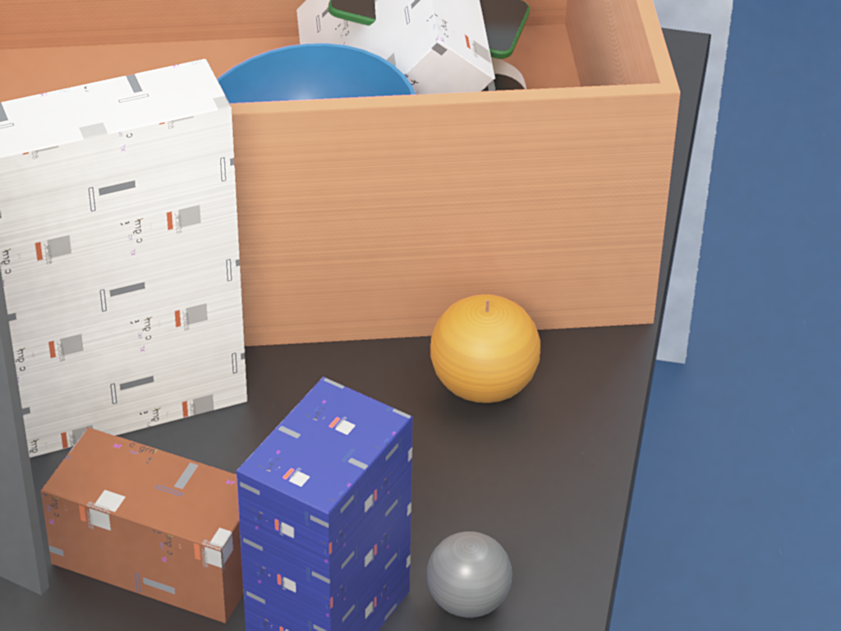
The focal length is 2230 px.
[request] If I'm looking through this camera, how far away is the ball at <469, 574> in metres?
[reply] 1.46
[request] Is the spot at <668, 324> located more distant from the camera compared to the box at <147, 523>? (Y/N)
[reply] Y
[request] Is the spot at <606, 127> farther from the camera than the spot at <347, 480>? (Y/N)
[reply] Y
[request] depth from camera for the spot at <409, 205>
Report lengths in metres.
[reply] 1.60
[request] Looking at this photo, what's the depth of the spot at <121, 181> in metres?
[reply] 1.46
[request] Is the camera more than 2 m away from the spot at <482, 614>? (Y/N)
[reply] N
